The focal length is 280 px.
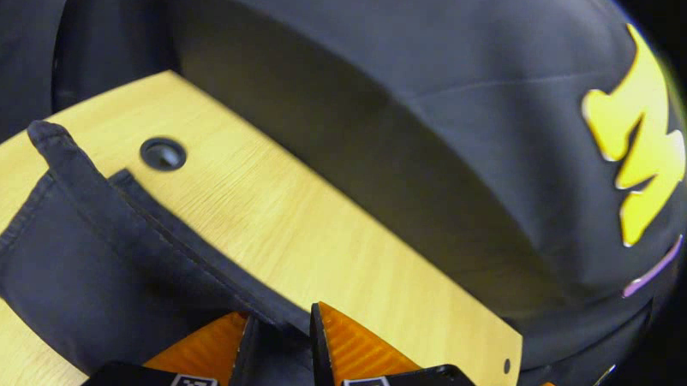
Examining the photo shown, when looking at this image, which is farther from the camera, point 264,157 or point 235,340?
point 264,157

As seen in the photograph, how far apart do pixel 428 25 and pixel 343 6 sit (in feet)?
0.259

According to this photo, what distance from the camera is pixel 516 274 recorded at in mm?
373

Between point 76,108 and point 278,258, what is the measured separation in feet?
1.023

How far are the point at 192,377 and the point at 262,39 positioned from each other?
306 millimetres

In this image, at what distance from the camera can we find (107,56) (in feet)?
0.844

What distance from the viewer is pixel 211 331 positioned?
98 millimetres

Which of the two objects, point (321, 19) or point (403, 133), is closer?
point (321, 19)

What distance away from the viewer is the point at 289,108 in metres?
0.295

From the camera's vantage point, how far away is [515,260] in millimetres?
352

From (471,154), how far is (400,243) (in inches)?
7.14

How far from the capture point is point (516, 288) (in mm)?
398

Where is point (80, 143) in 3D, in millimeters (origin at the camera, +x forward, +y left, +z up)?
(174, 257, 61)

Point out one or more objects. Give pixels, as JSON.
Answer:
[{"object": "round cable grommet", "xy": [163, 154]}]

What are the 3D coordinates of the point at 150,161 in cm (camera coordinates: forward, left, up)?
(22.0, 18.8, 3.8)

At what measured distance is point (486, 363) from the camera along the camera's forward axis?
356mm

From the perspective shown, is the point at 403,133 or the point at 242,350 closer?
the point at 242,350

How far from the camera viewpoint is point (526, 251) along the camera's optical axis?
0.332 meters
